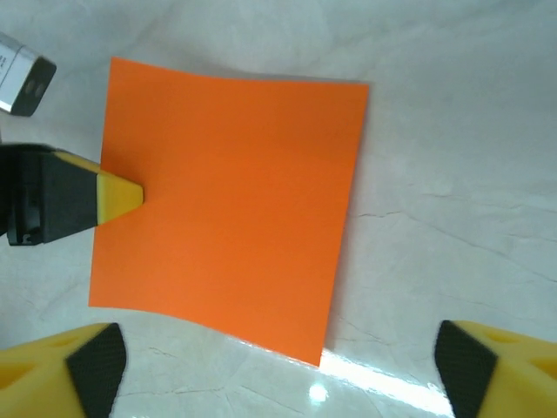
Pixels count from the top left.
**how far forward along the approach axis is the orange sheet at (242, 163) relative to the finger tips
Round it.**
0.18m

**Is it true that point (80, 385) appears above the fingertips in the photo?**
No

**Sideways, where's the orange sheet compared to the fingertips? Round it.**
Left 0.03m

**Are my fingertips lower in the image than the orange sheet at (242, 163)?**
Yes

